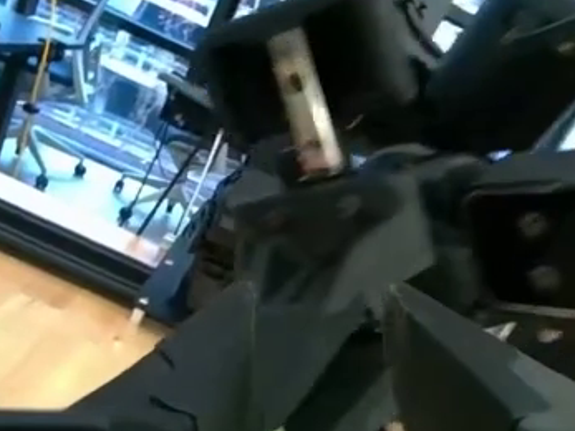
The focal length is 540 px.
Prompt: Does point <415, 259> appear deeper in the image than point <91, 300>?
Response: Nope

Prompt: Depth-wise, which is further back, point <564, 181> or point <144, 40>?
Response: Point <144, 40>

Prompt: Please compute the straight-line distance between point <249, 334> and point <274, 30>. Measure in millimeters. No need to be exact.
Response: 105 millimeters

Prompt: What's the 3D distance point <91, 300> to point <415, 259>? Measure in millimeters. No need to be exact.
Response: 467 millimeters

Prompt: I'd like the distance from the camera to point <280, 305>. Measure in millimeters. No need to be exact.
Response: 141 millimeters

